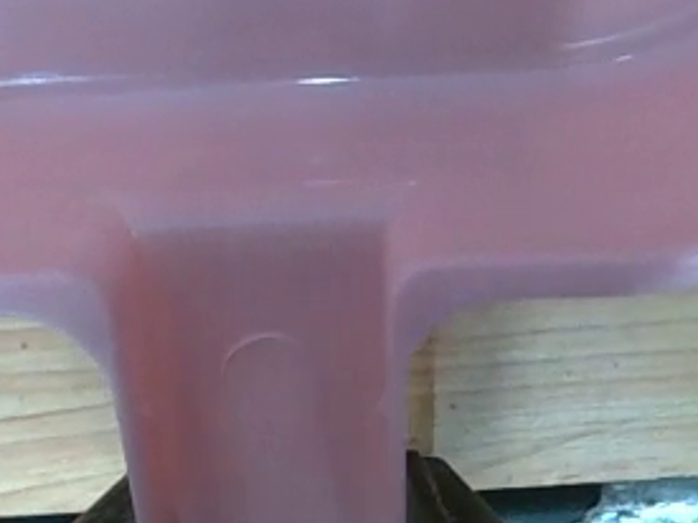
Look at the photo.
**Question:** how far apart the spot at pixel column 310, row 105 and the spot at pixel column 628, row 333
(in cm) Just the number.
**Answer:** 5.1

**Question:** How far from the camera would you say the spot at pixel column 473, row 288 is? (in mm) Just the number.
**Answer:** 99

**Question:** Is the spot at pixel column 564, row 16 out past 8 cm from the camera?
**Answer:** yes

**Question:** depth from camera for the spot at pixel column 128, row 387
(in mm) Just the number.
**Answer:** 103

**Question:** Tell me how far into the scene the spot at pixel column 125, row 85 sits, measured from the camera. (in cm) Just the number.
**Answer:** 11.6

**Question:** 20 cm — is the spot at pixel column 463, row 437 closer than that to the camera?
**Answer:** yes

